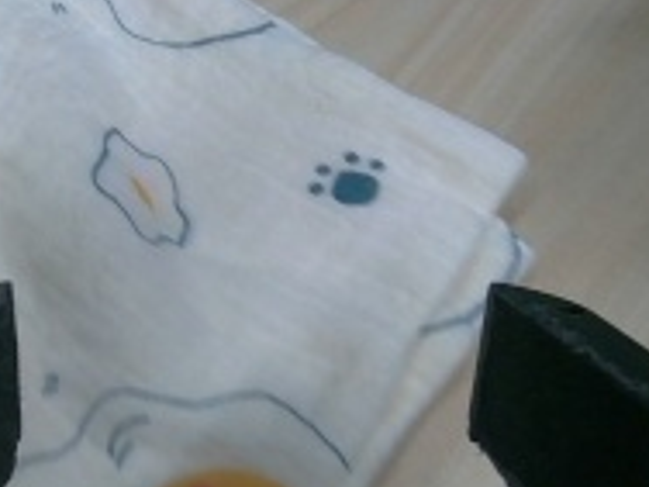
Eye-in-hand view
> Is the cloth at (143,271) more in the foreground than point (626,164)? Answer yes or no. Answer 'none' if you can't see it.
yes
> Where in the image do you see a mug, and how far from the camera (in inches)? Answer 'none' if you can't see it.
none
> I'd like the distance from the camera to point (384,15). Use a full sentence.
Measured from the camera, point (384,15) is 9.1 inches away.
